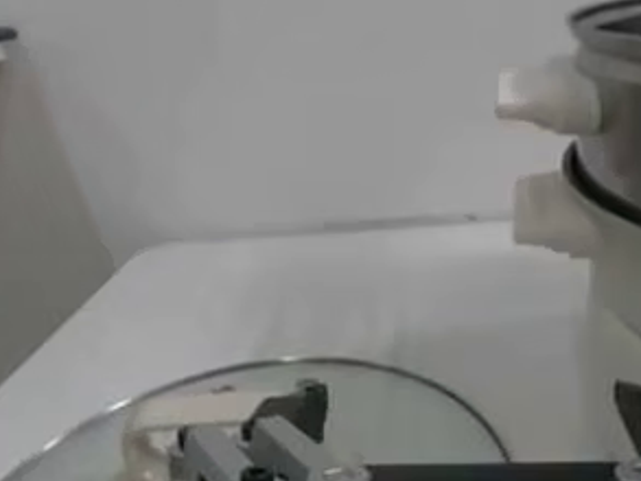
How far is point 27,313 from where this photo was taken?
819 millimetres

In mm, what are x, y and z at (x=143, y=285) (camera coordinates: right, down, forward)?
(-151, 39, 662)

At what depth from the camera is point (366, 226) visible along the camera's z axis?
2.344 ft

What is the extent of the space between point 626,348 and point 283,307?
0.316 meters

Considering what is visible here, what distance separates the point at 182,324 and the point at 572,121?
14.61 inches

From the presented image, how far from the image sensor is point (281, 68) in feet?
2.207

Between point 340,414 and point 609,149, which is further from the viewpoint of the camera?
point 340,414

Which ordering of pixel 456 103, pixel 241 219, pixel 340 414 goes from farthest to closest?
pixel 241 219 > pixel 456 103 > pixel 340 414

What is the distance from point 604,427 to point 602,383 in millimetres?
26

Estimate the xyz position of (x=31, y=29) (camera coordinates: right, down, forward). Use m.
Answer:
(-0.259, -0.193, 0.699)

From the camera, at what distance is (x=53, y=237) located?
0.777 meters

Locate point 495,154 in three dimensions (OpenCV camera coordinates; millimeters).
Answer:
(168, -82, 667)

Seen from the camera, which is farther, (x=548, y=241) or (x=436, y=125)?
(x=436, y=125)

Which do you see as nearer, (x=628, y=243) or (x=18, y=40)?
(x=628, y=243)

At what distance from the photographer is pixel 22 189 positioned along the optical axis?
2.500 ft

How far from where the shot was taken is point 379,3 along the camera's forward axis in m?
0.634

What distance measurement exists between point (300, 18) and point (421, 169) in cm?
17.7

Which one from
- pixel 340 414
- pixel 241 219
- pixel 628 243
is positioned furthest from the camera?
pixel 241 219

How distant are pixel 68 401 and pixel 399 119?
364 millimetres

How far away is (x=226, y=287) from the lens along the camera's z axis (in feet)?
2.070

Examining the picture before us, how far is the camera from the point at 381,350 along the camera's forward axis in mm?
496

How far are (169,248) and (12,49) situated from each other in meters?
0.230

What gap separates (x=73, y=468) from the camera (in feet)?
1.405
